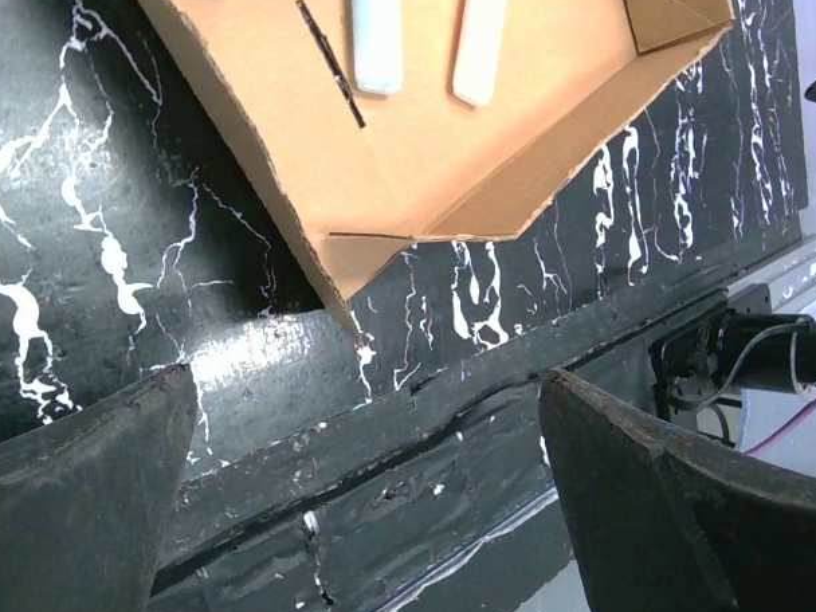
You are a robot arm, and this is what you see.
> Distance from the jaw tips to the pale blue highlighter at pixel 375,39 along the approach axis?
18.0 cm
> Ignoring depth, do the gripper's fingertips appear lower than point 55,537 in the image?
No
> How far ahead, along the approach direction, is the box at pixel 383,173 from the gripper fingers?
14.5 cm
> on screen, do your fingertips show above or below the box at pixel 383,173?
Below
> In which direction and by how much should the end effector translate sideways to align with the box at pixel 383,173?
Right 0.6 cm
